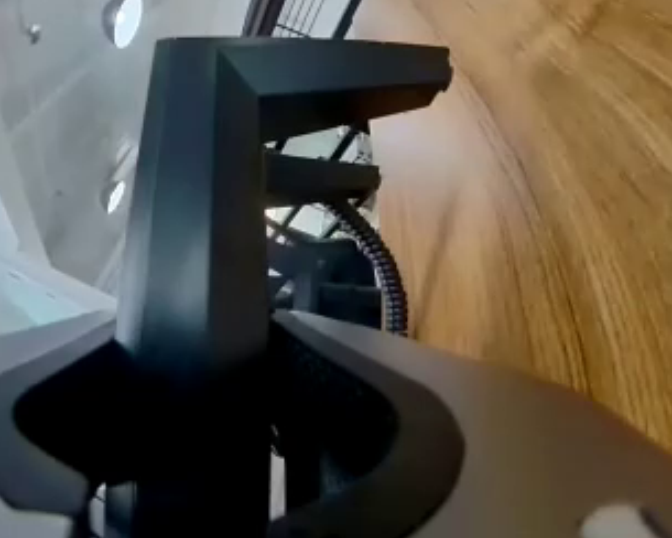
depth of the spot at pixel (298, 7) About 16.2 feet
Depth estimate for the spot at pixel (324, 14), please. About 16.6 feet
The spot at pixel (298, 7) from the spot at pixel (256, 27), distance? About 19.4 feet
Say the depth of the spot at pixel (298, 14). About 16.5 feet
